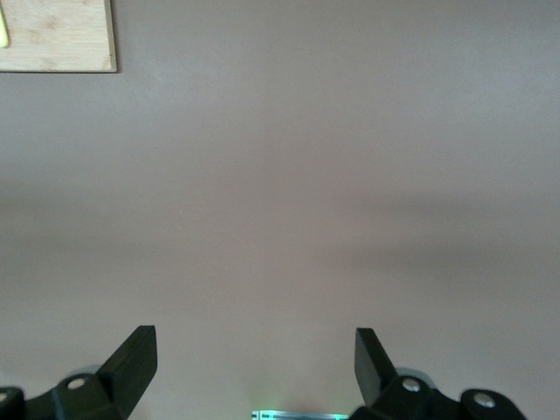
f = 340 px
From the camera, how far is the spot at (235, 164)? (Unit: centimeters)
54.4 cm.
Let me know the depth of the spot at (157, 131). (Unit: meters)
0.536 m.
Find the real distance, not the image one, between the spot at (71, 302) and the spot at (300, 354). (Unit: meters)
0.436 m.
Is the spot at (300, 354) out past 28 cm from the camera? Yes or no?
Yes.
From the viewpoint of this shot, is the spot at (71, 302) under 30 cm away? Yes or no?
No.
